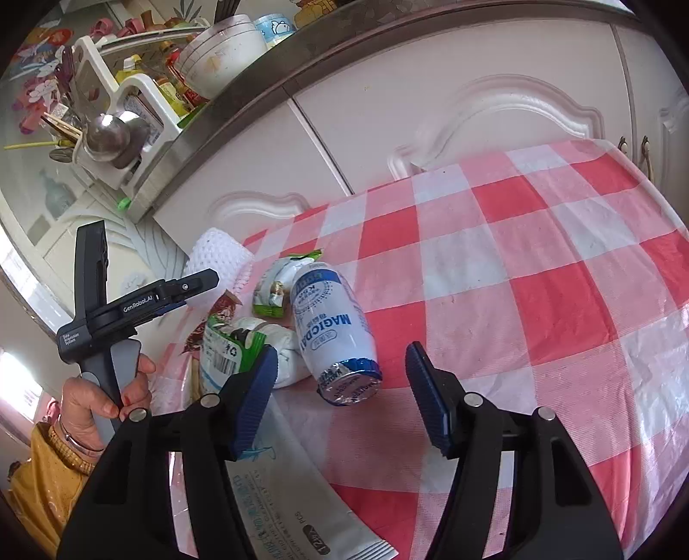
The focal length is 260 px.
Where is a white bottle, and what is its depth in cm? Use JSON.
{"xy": [336, 341], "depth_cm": 12.7}
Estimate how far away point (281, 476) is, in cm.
11.2
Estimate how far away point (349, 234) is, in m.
0.260
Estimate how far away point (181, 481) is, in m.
0.150
